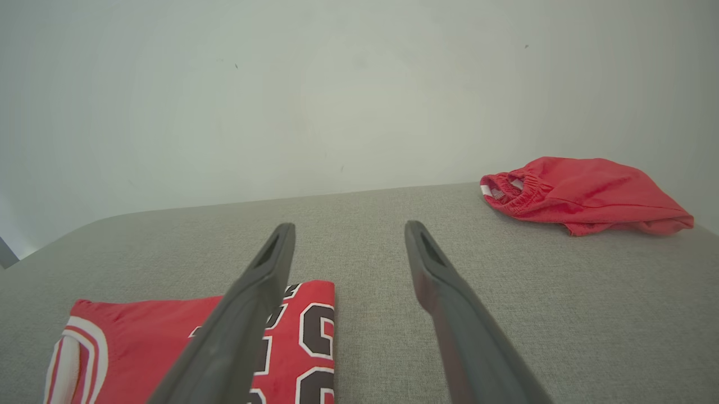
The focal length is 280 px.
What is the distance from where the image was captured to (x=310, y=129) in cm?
62.6

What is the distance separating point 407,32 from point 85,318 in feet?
2.074

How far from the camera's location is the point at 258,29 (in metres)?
0.548

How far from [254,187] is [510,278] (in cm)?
62.2

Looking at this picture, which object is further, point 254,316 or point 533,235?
point 533,235

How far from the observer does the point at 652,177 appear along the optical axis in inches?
23.75

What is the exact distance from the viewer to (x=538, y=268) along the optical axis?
10.26 inches

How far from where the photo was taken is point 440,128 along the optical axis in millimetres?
600

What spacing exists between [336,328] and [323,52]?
0.545 meters

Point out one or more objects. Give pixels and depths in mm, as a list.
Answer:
- jersey (129, 336): 204 mm

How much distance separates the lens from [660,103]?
0.535m

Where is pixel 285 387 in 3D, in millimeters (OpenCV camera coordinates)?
(-46, 102, 168)

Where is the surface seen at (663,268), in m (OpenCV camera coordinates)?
(0.283, 0.043, 0.244)

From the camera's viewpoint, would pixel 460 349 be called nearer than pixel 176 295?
Yes

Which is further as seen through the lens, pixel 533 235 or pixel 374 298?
pixel 533 235

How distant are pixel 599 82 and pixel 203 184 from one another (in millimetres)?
919

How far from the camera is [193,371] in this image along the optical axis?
0.056 meters

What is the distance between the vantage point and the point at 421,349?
0.205 metres
